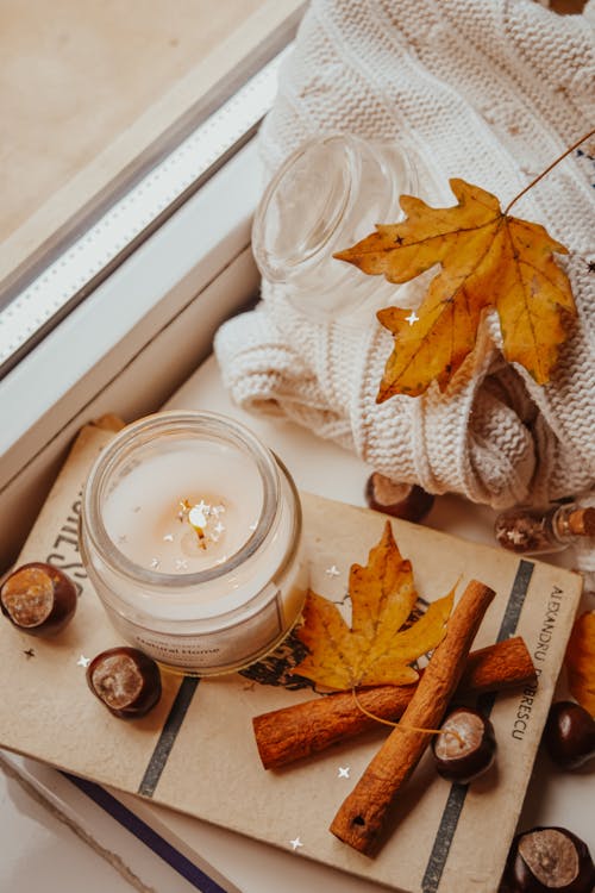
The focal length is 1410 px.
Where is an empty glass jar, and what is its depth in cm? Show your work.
Position in the image: (331, 222)
Endpoints: (298, 307), (359, 138)
Span in the image = √((359 − 298)² + (307 − 138)²) = 180 px
Physical span ≈ 6.9 cm
Depth = focal length × physical span / span in the image = 1410 × 6.9 / 180 = 54.0 cm
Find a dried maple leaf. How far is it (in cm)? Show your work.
Position in the image: (465, 287)
Endpoints: (337, 256), (572, 301)
Span in the image = √((572 − 337)² + (301 − 256)²) = 239 px
Physical span ≈ 8.7 cm
Depth = focal length × physical span / span in the image = 1410 × 8.7 / 239 = 51.3 cm
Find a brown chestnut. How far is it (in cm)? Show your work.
Position in the image: (464, 745)
Endpoints: (456, 780), (473, 710)
Span in the image = √((473 − 456)² + (780 − 710)²) = 72 px
Physical span ≈ 2.6 cm
Depth = focal length × physical span / span in the image = 1410 × 2.6 / 72 = 50.9 cm
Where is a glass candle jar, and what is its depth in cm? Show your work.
Position in the image: (193, 541)
Endpoints: (155, 414), (236, 669)
Span in the image = √((236 − 155)² + (669 − 414)²) = 268 px
Physical span ≈ 9.7 cm
Depth = focal length × physical span / span in the image = 1410 × 9.7 / 268 = 51.0 cm
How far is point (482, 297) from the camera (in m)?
0.51
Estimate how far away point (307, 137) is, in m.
0.55
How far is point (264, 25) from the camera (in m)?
0.61
